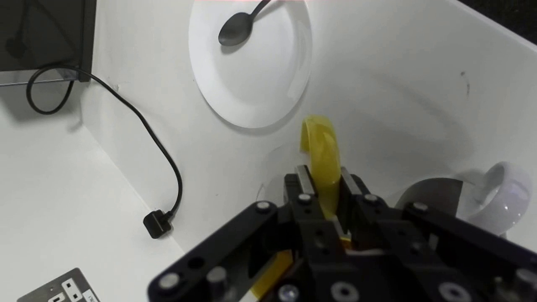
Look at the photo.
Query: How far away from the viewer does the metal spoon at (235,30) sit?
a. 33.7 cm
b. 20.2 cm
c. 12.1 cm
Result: a
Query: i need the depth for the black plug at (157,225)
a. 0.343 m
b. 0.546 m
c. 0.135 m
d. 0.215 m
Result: b
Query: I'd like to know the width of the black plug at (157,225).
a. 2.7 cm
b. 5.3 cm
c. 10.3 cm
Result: b
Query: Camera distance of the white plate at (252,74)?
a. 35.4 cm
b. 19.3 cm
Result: a
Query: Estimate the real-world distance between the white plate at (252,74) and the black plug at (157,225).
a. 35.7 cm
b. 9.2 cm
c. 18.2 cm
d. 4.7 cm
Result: a
